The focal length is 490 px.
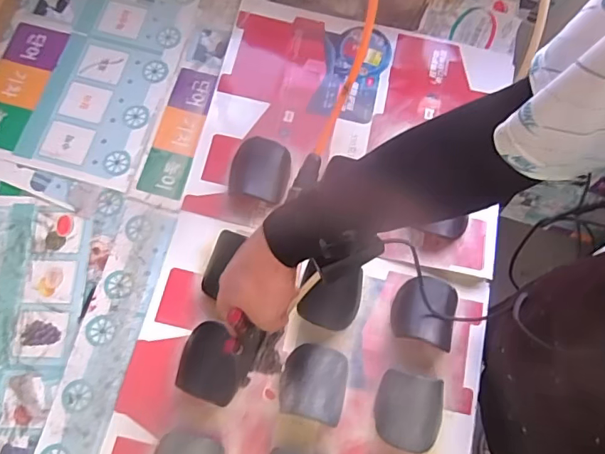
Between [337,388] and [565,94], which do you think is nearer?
[565,94]

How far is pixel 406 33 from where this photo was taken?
837mm

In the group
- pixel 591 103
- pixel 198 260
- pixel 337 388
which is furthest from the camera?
pixel 198 260

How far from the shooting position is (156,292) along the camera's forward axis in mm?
684

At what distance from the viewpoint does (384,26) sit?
83.5 centimetres

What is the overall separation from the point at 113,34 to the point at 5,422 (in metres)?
0.601

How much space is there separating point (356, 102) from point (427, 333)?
0.377 m

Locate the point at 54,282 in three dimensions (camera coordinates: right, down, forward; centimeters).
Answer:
(-34.2, 7.7, 67.7)

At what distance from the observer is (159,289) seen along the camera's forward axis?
0.686m

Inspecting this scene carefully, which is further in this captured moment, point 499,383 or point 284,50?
point 284,50

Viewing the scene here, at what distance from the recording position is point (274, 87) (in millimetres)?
796

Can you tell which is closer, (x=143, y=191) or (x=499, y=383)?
(x=499, y=383)

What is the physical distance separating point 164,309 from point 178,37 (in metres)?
0.453

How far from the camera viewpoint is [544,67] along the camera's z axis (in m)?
0.328

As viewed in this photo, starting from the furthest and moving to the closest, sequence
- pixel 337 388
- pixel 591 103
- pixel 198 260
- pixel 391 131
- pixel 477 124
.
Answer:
1. pixel 391 131
2. pixel 198 260
3. pixel 337 388
4. pixel 477 124
5. pixel 591 103

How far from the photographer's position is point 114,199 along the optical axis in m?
0.727

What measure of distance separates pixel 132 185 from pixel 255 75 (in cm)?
26.3

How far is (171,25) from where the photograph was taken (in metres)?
0.819

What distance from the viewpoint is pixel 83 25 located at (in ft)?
2.665

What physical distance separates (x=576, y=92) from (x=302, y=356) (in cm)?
46.9

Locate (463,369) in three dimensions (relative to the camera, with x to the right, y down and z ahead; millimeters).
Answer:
(220, 196, 673)

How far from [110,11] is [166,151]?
282 millimetres

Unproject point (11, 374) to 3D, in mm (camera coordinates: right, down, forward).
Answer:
(-382, 194, 644)
